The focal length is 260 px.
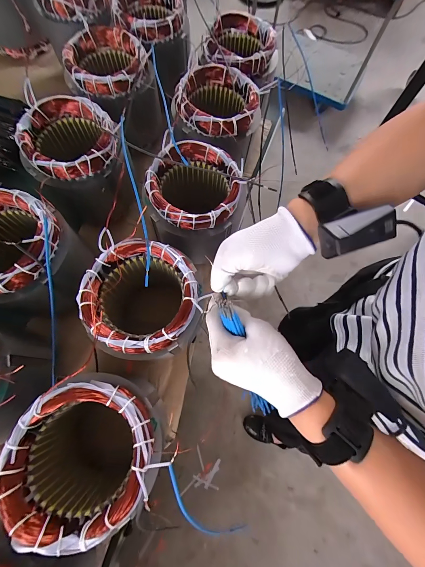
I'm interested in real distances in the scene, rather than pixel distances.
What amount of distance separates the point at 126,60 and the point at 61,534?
0.699 meters

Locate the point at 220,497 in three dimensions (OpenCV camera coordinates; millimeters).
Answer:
(33, 856, 1079)

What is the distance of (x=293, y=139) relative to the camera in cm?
154.0

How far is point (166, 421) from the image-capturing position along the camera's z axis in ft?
1.374

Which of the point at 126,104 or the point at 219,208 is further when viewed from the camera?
the point at 126,104

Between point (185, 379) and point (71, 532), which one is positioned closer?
point (71, 532)

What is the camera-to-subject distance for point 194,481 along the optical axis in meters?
1.050

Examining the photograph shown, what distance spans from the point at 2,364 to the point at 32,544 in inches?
6.91

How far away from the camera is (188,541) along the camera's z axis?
98.6 cm

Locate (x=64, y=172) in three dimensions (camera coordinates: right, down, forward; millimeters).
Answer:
(-214, -160, 374)

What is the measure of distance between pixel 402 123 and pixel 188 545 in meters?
1.352

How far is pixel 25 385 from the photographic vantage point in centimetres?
36.2

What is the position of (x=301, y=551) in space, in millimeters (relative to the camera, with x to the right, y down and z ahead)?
(321, 961, 965)

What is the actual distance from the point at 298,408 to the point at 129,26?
679mm

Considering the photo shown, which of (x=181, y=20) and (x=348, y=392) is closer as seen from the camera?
(x=348, y=392)

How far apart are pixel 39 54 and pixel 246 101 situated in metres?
0.589

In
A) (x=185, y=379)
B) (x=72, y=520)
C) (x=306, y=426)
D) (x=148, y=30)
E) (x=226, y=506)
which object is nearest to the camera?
(x=306, y=426)

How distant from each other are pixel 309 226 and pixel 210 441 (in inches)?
43.76

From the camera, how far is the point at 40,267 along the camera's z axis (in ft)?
1.074

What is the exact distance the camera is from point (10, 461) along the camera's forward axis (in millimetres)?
255

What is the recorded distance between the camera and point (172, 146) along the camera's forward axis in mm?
371

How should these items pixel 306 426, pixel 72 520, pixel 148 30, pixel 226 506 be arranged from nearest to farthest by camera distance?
pixel 306 426, pixel 72 520, pixel 148 30, pixel 226 506

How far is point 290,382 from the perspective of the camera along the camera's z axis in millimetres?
231
